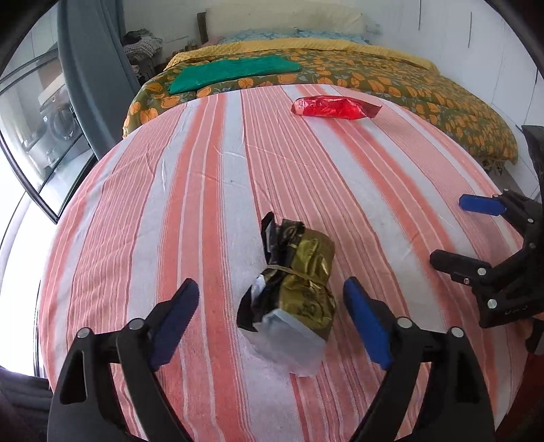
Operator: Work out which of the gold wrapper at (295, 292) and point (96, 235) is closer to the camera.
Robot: It looks like the gold wrapper at (295, 292) is nearer.
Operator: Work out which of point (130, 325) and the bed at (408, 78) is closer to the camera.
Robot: It looks like point (130, 325) is nearer.
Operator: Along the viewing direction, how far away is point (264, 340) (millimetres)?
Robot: Its depth is about 83 millimetres.
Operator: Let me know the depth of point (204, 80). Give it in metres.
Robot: 0.394 metres from the camera.
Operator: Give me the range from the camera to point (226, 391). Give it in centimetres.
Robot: I'd say 9.0 centimetres.
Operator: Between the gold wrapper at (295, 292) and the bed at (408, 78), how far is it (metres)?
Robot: Estimated: 0.848 metres.
